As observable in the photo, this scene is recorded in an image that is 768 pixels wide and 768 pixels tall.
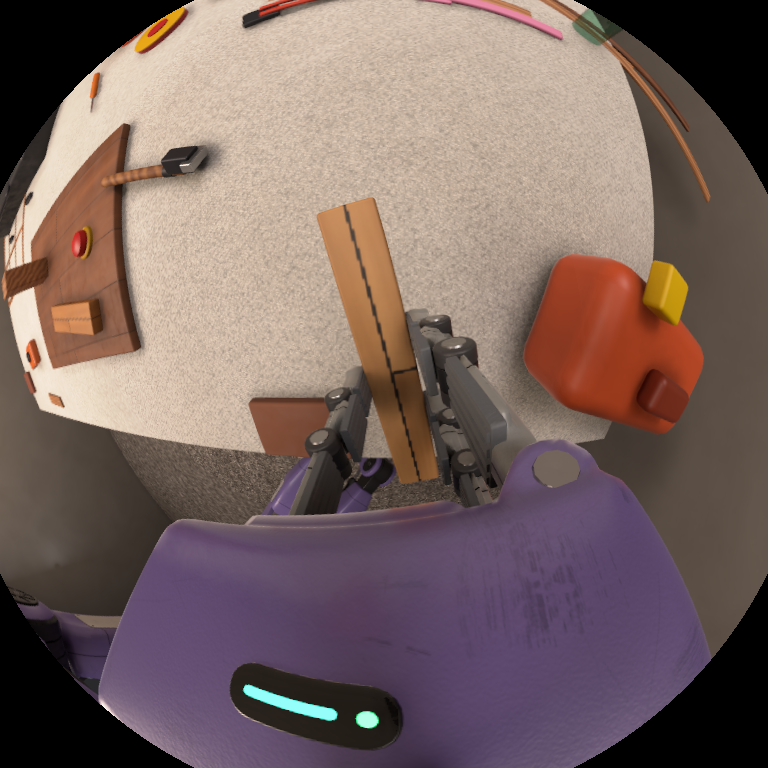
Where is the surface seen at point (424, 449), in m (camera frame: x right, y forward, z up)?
(0.029, 0.181, -0.047)

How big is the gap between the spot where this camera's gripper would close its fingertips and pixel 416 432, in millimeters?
44

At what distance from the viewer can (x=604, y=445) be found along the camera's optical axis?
35.32 inches

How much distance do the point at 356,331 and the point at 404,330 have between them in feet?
0.088

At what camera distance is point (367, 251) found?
12.1 centimetres

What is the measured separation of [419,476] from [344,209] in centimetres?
19.0

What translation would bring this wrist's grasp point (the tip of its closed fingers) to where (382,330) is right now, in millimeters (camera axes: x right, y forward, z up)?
(-6, -6, 32)

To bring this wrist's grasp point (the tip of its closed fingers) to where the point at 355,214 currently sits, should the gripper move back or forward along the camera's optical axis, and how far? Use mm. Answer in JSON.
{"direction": "back", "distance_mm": 35}

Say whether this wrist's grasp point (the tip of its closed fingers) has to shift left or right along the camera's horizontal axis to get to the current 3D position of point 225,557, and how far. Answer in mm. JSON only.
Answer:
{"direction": "left", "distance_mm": 30}

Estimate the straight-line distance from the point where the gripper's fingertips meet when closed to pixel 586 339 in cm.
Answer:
20.4

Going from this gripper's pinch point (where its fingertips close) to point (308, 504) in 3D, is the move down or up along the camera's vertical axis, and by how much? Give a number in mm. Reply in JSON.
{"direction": "down", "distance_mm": 36}

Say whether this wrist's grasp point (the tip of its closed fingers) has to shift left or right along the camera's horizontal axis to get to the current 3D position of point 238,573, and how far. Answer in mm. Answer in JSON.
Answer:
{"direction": "left", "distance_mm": 26}

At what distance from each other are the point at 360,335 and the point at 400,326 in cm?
2.3

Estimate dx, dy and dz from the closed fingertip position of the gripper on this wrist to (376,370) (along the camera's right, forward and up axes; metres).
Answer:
(-0.010, 0.006, 0.010)

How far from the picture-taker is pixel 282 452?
1.329 ft

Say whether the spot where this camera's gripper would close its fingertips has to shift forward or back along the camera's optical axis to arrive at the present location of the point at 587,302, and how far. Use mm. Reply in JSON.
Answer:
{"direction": "forward", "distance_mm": 45}

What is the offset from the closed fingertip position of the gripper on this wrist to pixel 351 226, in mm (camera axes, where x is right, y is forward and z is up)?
(-22, -32, 83)

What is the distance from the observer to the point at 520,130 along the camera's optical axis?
0.184 meters

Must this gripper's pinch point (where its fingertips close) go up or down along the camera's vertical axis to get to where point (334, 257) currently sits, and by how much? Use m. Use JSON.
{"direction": "up", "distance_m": 0.069}

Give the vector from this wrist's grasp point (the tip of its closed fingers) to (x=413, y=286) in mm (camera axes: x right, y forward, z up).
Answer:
(31, 153, 122)
